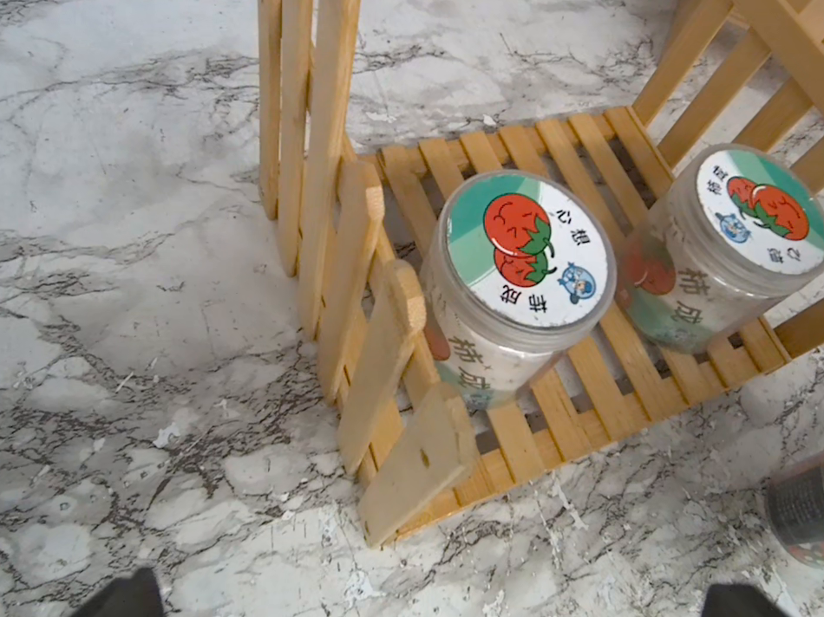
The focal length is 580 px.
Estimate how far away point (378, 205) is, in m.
0.178
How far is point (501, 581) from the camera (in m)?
0.293
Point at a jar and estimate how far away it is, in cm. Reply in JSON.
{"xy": [521, 266], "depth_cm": 25.1}
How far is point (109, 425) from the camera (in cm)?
28.4
